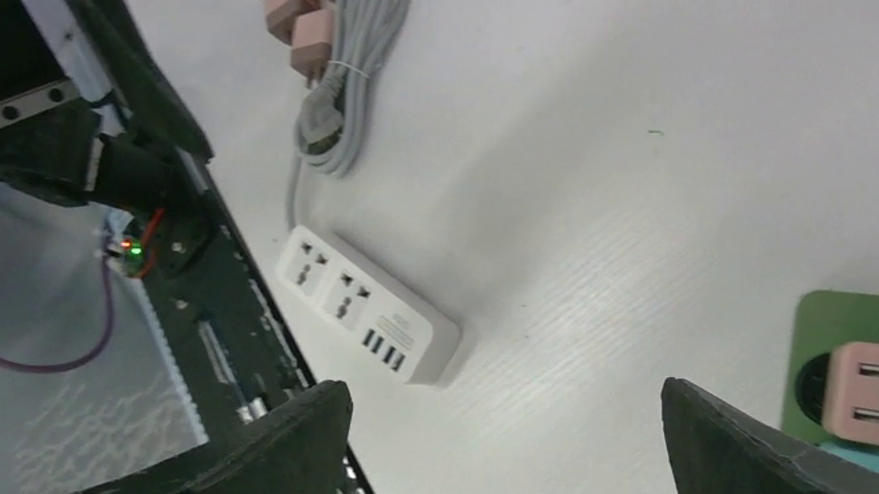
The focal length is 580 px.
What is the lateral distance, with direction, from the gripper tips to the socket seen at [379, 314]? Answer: left: 3.4 in
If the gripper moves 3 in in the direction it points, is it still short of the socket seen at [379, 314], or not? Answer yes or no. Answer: yes
